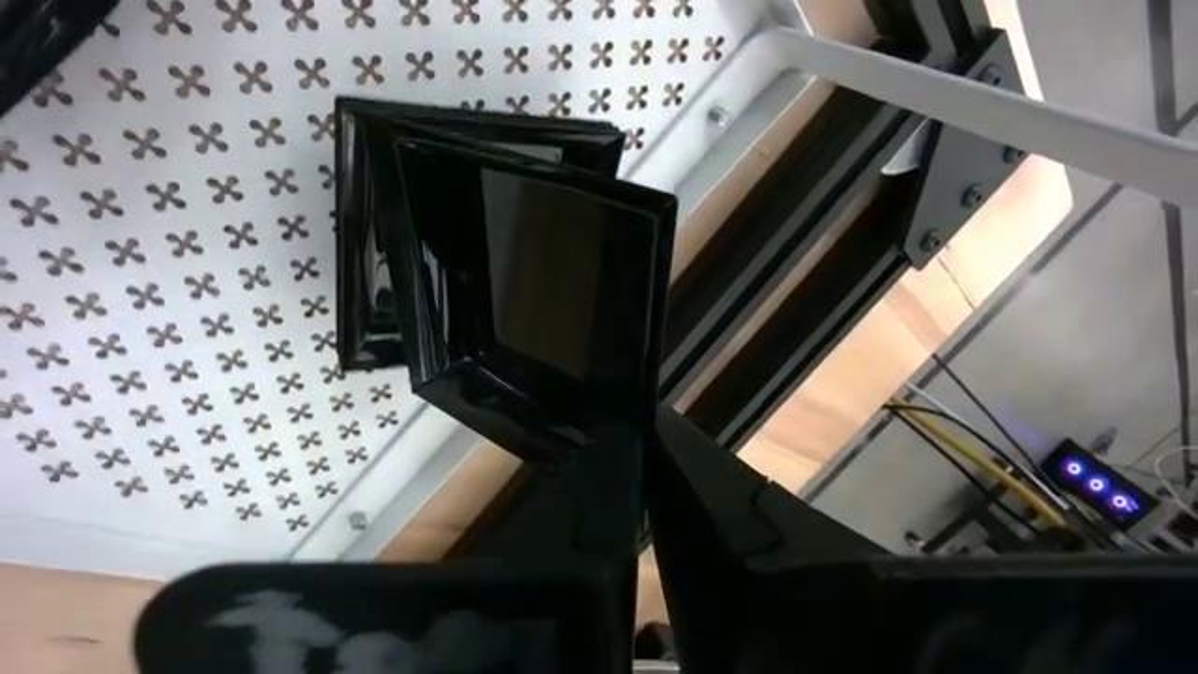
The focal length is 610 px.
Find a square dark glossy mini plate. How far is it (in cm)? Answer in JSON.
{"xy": [530, 242], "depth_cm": 11.2}
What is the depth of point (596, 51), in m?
0.151
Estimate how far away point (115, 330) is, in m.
0.137
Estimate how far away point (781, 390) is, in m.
0.244
